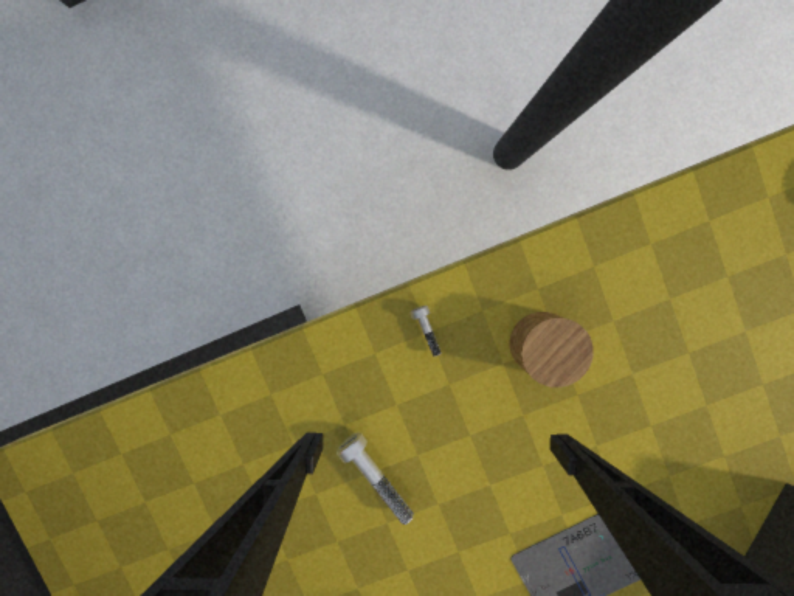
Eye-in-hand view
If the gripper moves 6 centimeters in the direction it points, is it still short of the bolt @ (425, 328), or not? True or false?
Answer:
True
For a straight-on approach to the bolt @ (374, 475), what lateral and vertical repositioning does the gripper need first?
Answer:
Slide 2.7 centimeters left and 8.0 centimeters down.
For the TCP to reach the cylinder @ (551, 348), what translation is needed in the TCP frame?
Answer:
Go 7.2 centimeters right, 0.3 centimeters up and 9.8 centimeters forward.
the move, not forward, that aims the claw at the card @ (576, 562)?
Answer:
That's 10.4 centimeters right and 14.7 centimeters down.
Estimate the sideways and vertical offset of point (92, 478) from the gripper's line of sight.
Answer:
The move is 21.6 centimeters left and 9.3 centimeters down.
